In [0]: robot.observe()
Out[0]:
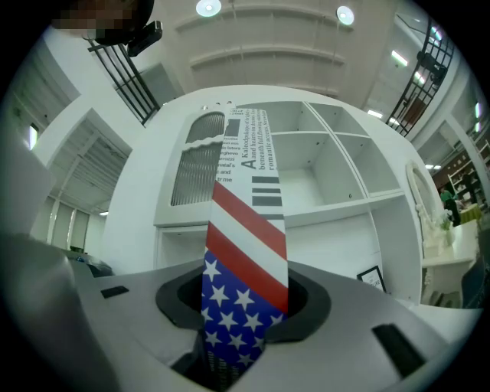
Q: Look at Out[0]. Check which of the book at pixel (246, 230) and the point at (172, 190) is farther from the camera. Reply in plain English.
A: From the camera's viewpoint, the farther of the book at pixel (246, 230) and the point at (172, 190) is the point at (172, 190).
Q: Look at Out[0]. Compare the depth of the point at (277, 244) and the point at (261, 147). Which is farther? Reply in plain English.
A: Out of the point at (277, 244) and the point at (261, 147), the one further from the camera is the point at (261, 147).
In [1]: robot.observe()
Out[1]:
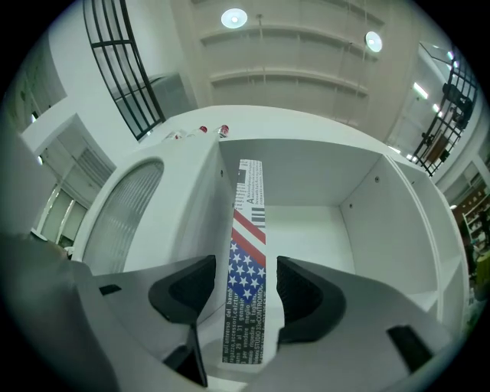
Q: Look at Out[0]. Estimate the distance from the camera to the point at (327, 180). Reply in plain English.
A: The point at (327, 180) lies at roughly 47.9 cm from the camera.
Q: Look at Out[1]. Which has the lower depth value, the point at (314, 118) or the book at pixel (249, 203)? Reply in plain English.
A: In the depth comparison of the point at (314, 118) and the book at pixel (249, 203), the closer one is the book at pixel (249, 203).
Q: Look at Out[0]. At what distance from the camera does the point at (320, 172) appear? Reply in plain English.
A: By my estimate, the point at (320, 172) is 52.6 cm from the camera.
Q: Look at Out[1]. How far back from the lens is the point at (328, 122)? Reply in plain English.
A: The camera depth at the point at (328, 122) is 89.1 cm.
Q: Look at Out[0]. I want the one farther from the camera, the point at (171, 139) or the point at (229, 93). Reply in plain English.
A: Measured from the camera, the farther of the point at (171, 139) and the point at (229, 93) is the point at (229, 93).
